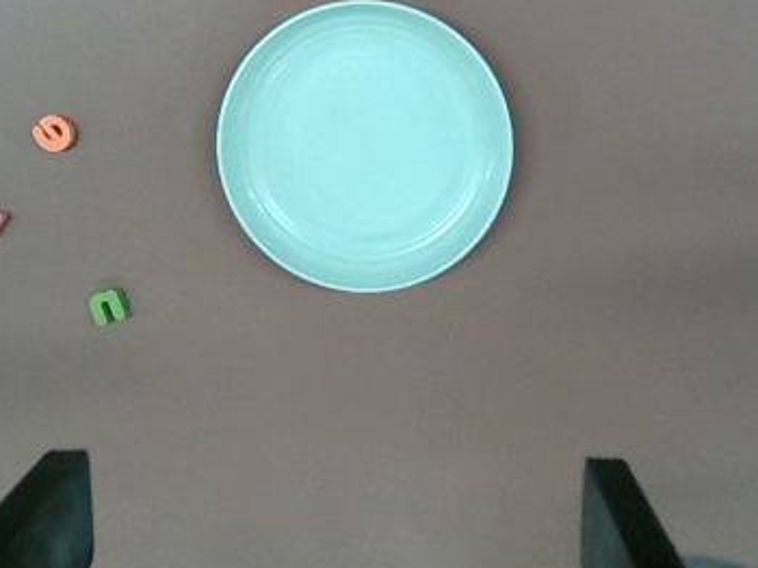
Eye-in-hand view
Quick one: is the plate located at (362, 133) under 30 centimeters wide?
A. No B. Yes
B.
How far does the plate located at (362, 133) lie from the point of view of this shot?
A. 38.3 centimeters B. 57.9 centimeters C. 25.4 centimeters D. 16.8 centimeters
B.
